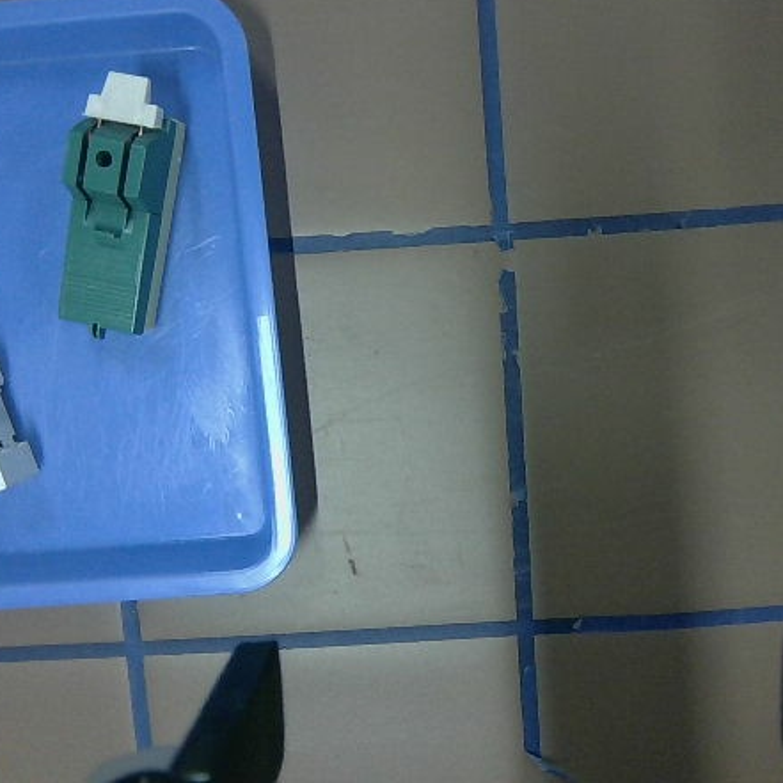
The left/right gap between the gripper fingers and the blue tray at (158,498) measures 19 cm to the left.
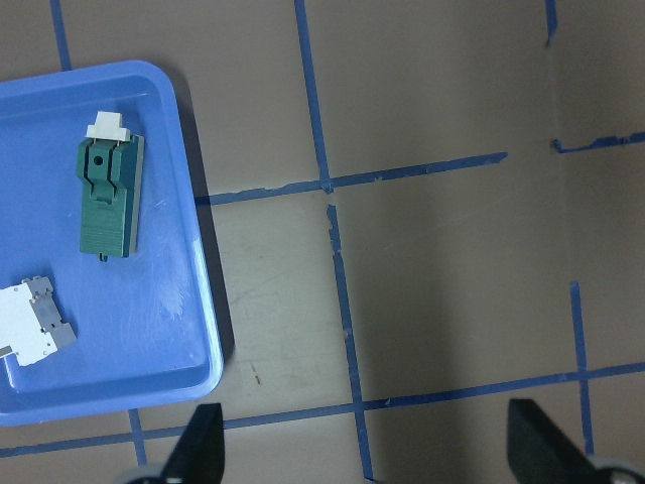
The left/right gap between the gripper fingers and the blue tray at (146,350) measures 20 cm to the left.
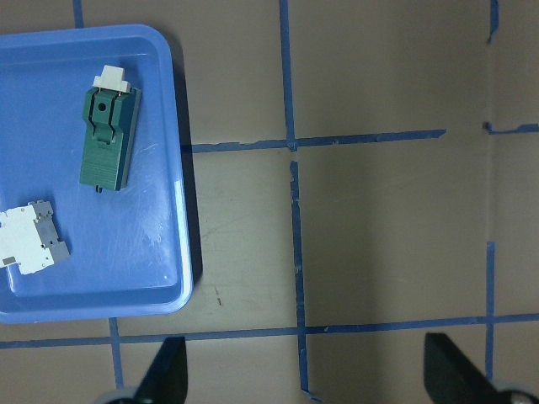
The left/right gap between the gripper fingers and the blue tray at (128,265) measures 19 cm to the left.
